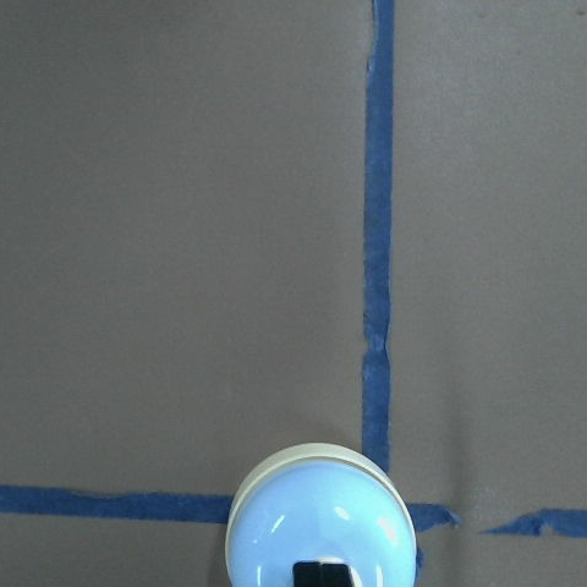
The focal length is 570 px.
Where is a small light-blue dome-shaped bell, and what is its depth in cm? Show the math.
Location: (318, 516)
Edge pixels: (230, 515), (409, 515)
Apparent size = 409 - 230 = 179 px
Real size: about 5.7 cm
Depth = focal length * real size / apparent size = 570 * 5.7 / 179 = 18.2 cm
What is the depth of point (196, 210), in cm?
20.8
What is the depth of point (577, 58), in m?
0.21
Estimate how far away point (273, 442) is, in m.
0.20
